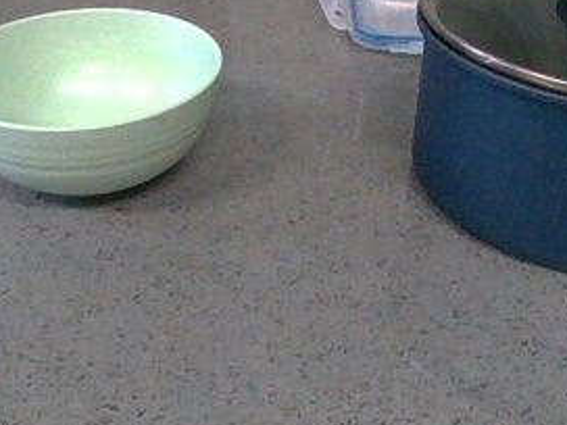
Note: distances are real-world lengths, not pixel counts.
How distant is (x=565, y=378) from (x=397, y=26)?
0.294m

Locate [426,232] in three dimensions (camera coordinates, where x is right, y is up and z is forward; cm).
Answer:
(6.3, -0.8, 37.3)

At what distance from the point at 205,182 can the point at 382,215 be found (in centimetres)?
8.6

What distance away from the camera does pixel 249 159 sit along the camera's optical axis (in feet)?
1.380

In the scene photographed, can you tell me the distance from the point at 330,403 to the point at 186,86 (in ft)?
0.658

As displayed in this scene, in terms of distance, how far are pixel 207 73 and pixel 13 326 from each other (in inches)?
6.09

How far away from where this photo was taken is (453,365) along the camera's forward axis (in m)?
0.308

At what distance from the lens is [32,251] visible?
0.354 meters

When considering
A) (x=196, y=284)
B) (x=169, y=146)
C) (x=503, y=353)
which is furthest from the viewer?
(x=169, y=146)

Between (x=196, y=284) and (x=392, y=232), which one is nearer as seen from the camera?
(x=196, y=284)

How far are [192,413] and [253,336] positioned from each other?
0.139 feet

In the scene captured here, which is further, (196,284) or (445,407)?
(196,284)

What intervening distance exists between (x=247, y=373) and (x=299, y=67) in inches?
10.23

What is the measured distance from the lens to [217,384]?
0.297 metres

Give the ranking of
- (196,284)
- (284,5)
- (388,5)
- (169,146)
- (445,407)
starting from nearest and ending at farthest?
(445,407) < (196,284) < (169,146) < (388,5) < (284,5)

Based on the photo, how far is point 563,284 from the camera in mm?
346

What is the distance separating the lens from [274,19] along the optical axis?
57.6 cm

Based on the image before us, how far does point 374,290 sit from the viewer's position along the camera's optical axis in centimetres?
34.0

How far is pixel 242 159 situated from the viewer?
1.379 ft

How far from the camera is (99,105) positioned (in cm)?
44.2

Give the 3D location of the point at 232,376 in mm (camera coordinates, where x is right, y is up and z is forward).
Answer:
(-18, -58, 300)

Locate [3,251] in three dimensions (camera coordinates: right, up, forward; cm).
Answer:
(-12.0, -1.6, 35.3)

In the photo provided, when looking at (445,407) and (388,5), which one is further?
(388,5)
